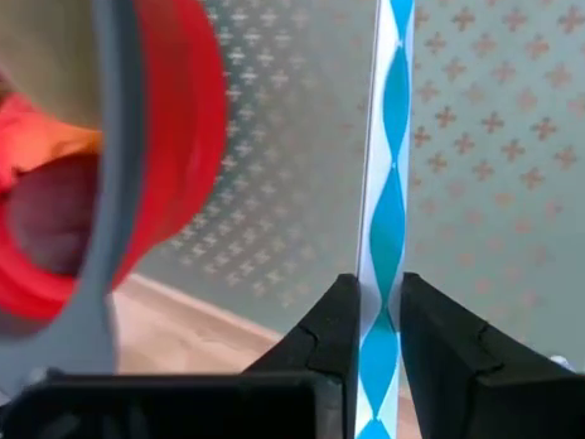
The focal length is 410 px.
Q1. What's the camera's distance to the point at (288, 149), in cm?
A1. The camera is 17.1 centimetres from the point at (288, 149).

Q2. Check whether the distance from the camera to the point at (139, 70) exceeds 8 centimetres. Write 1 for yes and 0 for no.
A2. 1

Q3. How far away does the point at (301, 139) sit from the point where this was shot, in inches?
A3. 6.6 inches from the camera.

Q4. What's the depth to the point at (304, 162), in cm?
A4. Looks like 16.8 centimetres.

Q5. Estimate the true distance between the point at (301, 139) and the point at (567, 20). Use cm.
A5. They're about 9.8 centimetres apart.

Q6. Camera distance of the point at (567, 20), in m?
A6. 0.111 metres.

